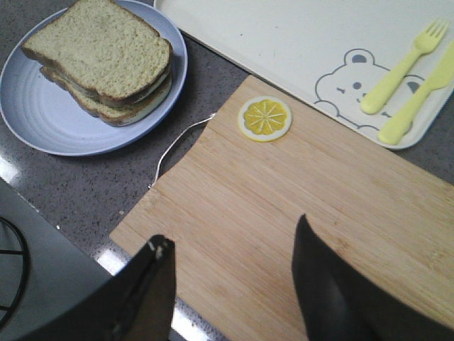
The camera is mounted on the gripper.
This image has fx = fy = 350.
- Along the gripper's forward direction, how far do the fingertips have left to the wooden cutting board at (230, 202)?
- ~21.3cm
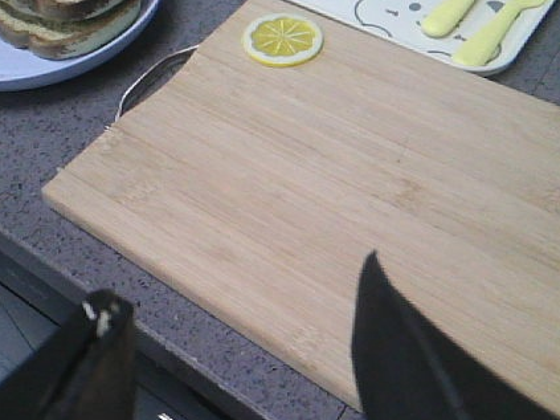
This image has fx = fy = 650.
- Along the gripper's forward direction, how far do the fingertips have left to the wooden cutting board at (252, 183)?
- ~26.6cm
